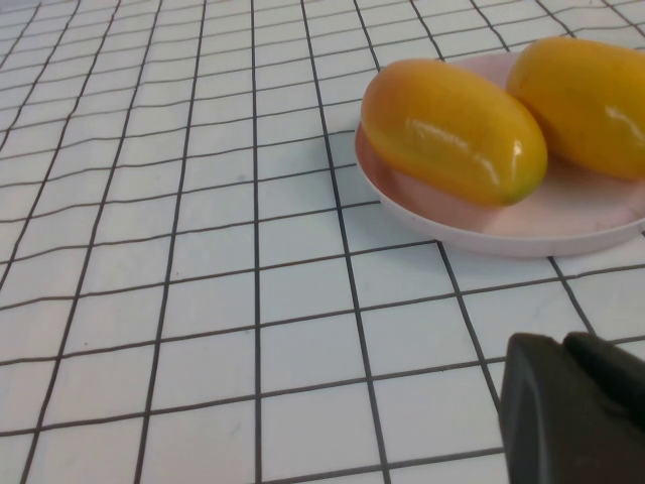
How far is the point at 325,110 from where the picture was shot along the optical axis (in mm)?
427

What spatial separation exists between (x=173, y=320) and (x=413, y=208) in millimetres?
138

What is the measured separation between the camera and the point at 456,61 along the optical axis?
17.63 inches

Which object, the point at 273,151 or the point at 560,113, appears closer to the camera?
the point at 560,113

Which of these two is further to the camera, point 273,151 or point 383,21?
point 383,21

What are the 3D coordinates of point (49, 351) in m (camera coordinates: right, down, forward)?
(-0.129, 0.049, 0.296)

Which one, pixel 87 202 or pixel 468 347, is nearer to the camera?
pixel 468 347

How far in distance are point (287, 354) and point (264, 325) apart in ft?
0.072

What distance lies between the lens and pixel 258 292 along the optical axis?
30.3 cm

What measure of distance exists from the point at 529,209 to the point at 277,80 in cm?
23.9

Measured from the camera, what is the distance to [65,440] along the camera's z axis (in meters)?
0.257

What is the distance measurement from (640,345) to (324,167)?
0.200 metres

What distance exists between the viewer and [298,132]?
41.1 cm

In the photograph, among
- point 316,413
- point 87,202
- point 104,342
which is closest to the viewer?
point 316,413

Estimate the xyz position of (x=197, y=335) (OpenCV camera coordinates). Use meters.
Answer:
(-0.058, 0.040, 0.289)

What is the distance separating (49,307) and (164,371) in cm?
8.7

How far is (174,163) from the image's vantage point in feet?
1.327

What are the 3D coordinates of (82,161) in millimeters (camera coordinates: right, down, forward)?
(-164, -61, 425)

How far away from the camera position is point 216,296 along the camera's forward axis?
12.03 inches

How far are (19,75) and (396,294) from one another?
1.468 ft

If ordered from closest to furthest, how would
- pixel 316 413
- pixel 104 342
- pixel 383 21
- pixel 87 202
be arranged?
pixel 316 413, pixel 104 342, pixel 87 202, pixel 383 21

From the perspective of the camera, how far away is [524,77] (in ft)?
1.073

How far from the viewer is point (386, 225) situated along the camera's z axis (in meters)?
0.325
